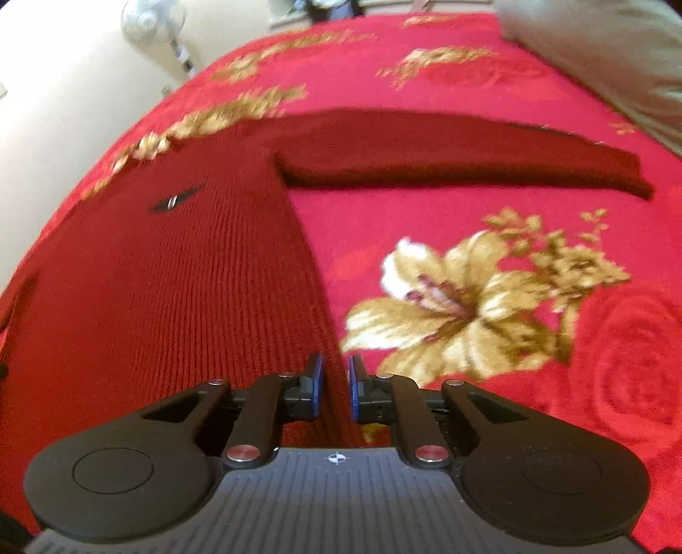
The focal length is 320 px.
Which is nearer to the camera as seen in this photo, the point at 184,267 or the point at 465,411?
the point at 465,411

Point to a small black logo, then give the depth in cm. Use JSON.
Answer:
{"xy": [174, 200], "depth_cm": 34.1}

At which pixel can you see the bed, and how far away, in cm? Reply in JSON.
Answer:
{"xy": [511, 362], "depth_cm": 16.2}

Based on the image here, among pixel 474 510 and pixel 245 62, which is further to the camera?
pixel 245 62

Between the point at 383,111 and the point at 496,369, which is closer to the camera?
the point at 496,369

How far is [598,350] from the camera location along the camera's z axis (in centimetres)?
14.9

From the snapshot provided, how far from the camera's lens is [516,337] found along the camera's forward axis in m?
0.170

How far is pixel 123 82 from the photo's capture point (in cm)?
130.2

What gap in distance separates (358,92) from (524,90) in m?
0.274

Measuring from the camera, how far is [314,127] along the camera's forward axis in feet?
1.127

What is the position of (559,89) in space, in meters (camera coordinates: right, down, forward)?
(0.381, -0.340, 0.374)

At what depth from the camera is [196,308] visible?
23.3 centimetres

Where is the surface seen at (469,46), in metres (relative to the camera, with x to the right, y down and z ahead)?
(0.313, -0.569, 0.553)

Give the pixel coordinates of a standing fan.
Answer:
(149, 21)

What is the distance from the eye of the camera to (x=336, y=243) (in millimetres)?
246

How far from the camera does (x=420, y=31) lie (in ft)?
2.290

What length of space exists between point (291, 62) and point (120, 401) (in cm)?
81.8

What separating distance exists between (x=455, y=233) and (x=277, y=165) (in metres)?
0.190

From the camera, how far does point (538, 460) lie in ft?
0.159

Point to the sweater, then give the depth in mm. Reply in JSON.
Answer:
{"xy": [192, 277], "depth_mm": 254}

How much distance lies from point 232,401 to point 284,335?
10.5cm

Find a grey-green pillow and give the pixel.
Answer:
[597,51]
